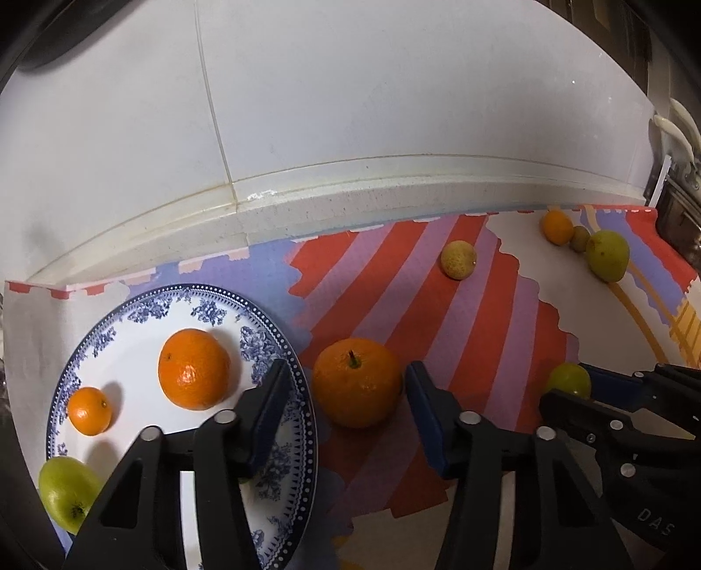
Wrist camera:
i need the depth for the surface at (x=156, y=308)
It's 16.5 cm away.
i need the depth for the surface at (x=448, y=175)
It's 20.3 cm away.
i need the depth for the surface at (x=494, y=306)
It's 16.2 cm away.
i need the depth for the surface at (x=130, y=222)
It's 16.9 cm away.
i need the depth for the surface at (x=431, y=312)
It's 16.2 cm away.
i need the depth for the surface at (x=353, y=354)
It's 10.5 cm away.
